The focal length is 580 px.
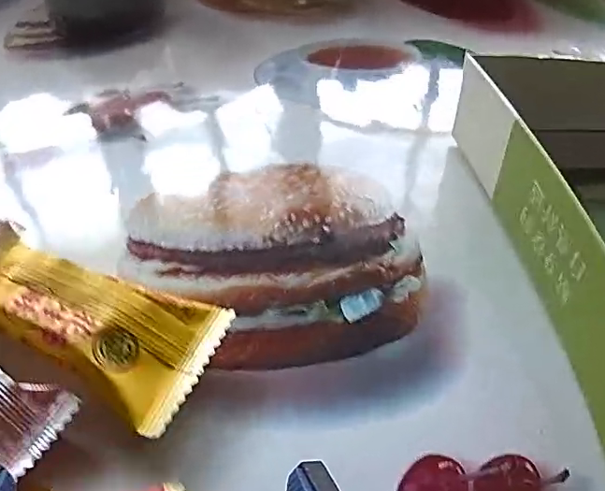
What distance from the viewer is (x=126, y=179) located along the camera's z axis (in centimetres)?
20.1

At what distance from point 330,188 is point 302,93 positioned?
0.062 meters

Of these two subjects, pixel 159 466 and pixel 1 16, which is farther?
pixel 1 16

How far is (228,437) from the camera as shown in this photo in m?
0.136

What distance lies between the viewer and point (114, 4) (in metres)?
0.281

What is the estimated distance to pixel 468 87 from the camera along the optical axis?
198mm

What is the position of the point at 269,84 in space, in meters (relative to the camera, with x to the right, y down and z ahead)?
(-0.012, -0.070, 0.245)

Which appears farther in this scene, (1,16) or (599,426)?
(1,16)

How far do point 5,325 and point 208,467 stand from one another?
65 millimetres

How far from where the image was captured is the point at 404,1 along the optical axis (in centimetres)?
32.0

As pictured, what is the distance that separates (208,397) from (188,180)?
86mm

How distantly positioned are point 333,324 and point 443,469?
5.1 cm

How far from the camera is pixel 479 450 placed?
137 mm

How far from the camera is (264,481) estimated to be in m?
0.129

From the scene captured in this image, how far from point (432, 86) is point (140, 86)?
5.13 inches

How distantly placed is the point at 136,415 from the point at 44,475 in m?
0.030

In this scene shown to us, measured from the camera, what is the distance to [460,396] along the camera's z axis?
0.147 metres

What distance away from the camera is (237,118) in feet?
0.746

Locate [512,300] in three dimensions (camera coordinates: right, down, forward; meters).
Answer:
(0.066, 0.015, 0.170)

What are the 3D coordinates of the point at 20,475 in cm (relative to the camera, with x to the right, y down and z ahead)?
(-6.3, 5.3, 11.2)

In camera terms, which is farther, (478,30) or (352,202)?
(478,30)

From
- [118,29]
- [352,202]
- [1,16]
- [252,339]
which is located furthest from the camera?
[1,16]

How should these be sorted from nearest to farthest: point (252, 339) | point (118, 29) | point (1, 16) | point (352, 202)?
point (252, 339)
point (352, 202)
point (118, 29)
point (1, 16)
